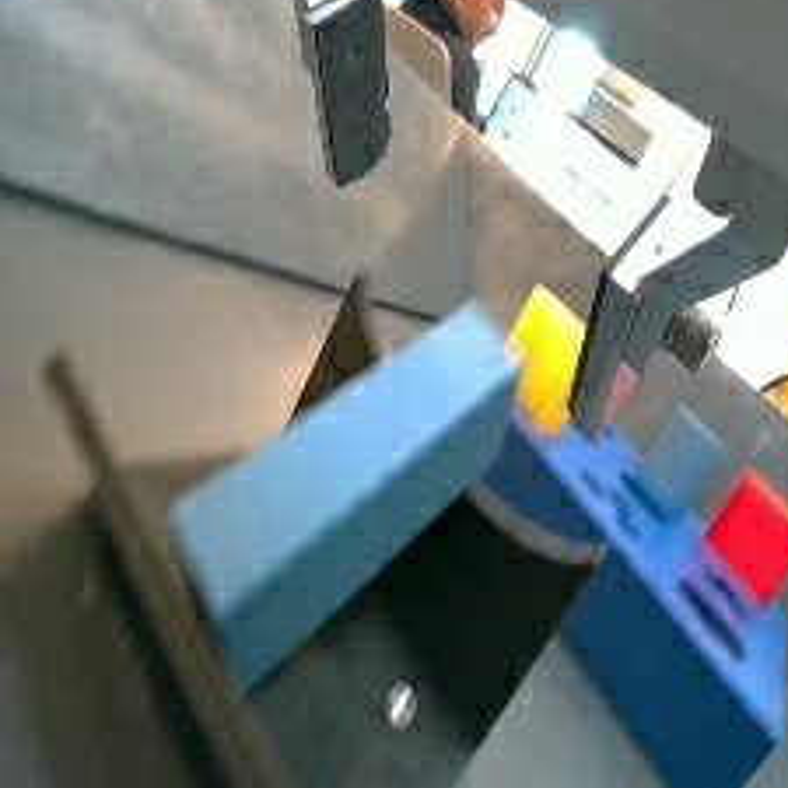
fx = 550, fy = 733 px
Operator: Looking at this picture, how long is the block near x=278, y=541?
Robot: Probably 9.6cm.
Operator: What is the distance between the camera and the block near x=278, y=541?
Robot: That's 12.3cm.
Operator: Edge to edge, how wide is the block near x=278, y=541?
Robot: It measures about 4.5cm.
